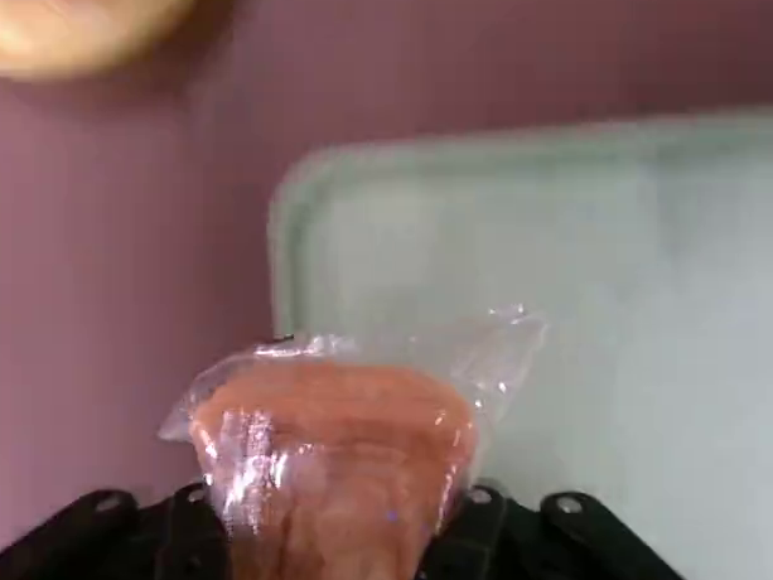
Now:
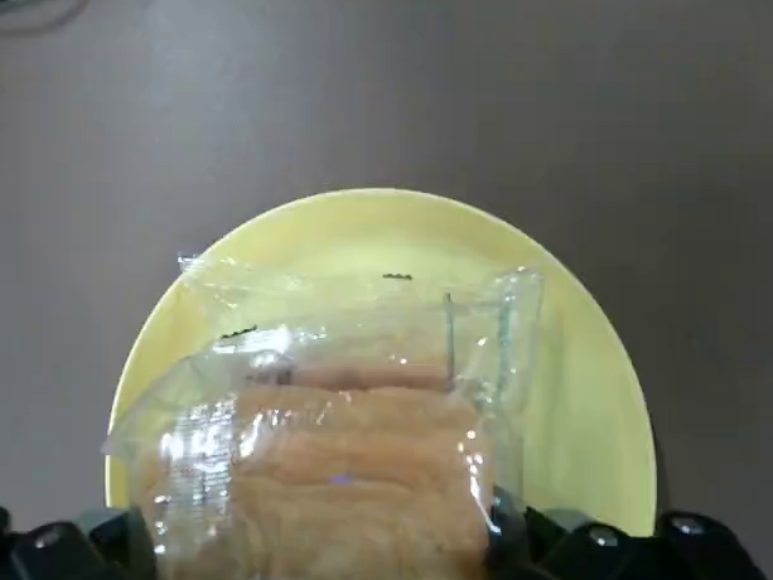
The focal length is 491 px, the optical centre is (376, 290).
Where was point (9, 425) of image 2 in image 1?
out of view
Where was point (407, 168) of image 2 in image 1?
out of view
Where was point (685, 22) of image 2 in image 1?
out of view
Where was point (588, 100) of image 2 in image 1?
out of view
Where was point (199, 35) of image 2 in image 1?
out of view
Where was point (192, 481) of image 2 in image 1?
moved
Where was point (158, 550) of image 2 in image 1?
on the gripper
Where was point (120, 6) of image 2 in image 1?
out of view
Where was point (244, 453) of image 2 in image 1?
moved
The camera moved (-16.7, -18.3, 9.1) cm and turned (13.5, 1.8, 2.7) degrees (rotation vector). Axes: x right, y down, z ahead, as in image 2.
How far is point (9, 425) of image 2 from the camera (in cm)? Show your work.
Same point in image 1: out of view, so can't triangulate
Estimated depth ≈ 20.3 cm
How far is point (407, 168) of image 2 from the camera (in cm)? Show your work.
Same point in image 1: out of view, so can't triangulate
Estimated depth ≈ 20.0 cm
